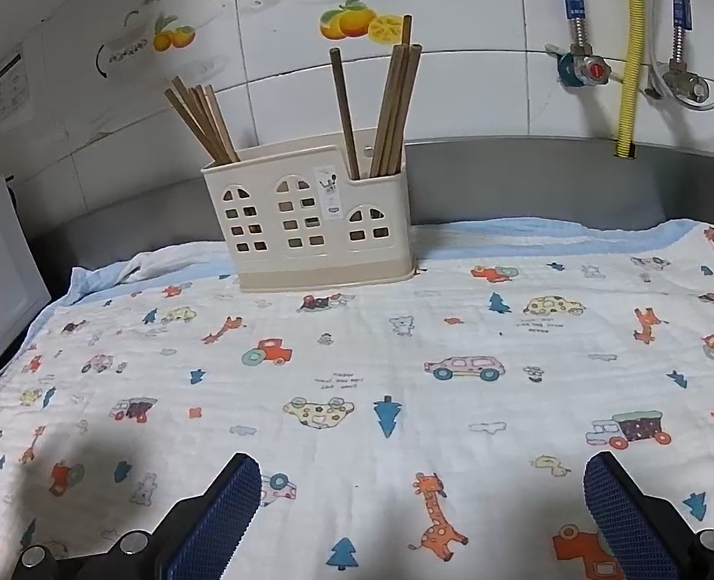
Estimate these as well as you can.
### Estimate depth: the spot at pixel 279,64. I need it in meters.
0.441

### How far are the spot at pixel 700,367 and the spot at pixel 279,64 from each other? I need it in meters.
0.530

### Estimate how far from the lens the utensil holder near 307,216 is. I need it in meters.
0.381

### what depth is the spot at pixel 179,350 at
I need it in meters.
0.370

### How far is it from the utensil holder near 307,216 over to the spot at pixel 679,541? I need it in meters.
0.367

